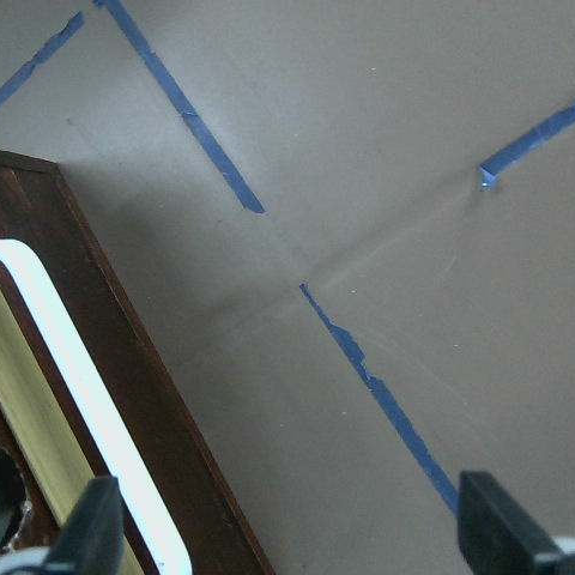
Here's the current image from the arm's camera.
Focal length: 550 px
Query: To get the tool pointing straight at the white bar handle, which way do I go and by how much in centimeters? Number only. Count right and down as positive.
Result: (-4.7, +3.7)
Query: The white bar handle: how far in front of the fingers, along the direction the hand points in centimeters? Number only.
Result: 5.0
